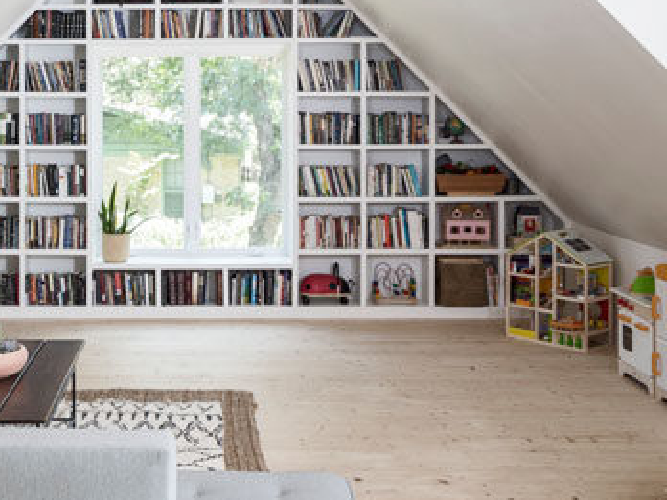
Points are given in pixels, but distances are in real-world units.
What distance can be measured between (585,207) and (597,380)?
1320 mm

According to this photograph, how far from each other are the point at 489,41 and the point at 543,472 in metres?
2.08

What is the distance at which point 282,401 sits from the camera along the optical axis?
4944 mm

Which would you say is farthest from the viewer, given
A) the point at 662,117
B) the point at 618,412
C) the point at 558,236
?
the point at 558,236

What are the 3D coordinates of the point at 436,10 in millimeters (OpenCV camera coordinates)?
(529, -1258, 5224)

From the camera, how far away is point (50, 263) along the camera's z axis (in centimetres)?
685

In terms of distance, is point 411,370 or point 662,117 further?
point 411,370

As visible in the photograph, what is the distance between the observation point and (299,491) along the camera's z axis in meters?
2.69

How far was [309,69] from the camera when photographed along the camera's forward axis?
6.82m

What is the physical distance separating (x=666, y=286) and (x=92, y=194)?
3.67 meters

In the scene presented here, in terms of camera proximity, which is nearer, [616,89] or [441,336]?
[616,89]

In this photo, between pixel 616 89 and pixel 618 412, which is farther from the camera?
pixel 618 412

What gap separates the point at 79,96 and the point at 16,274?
132 centimetres

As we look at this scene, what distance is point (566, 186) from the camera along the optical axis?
248 inches

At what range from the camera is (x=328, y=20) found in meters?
6.80

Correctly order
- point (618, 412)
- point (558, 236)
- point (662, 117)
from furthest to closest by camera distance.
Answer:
point (558, 236) → point (618, 412) → point (662, 117)

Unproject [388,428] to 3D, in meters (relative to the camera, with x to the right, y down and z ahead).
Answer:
(0.23, 0.80, 4.58)

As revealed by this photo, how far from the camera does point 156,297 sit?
6734mm

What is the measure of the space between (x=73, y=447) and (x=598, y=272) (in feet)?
16.0

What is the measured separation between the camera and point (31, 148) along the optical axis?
6.56 metres

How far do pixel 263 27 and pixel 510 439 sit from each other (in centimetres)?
347

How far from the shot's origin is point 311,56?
6.92 meters

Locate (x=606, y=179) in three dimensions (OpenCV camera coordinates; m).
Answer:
(1.41, -0.38, 5.41)
